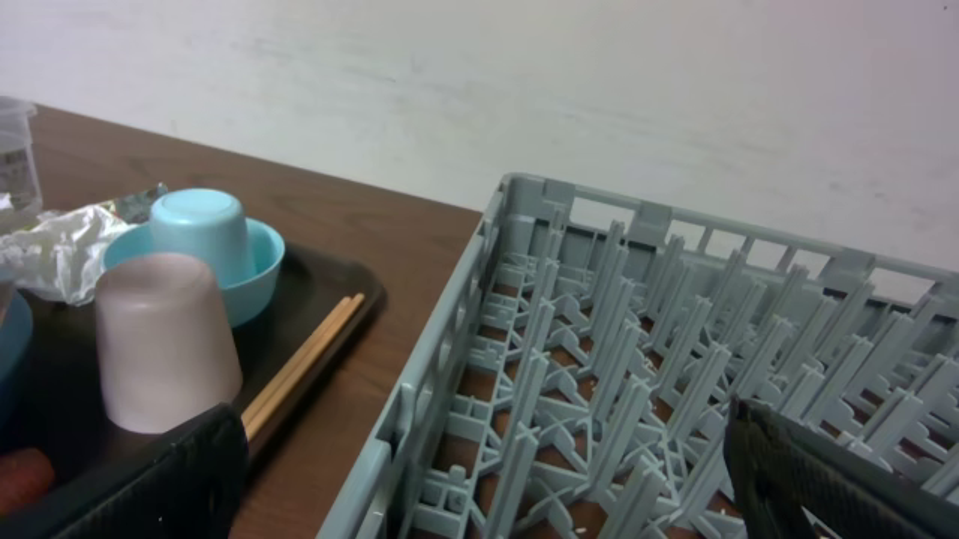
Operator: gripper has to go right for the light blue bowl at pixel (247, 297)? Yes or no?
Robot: no
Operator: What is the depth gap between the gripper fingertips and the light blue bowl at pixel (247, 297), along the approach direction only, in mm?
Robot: ~227 mm
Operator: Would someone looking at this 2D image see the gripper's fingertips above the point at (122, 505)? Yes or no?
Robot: yes
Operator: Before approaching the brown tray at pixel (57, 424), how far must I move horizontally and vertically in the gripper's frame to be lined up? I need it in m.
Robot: left 0.232 m / down 0.119 m
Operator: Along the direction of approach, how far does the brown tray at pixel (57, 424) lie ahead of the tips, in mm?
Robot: ~133 mm
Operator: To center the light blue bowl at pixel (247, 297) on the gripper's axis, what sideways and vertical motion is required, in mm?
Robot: left 160 mm / down 88 mm
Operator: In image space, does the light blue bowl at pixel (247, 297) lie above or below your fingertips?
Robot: above
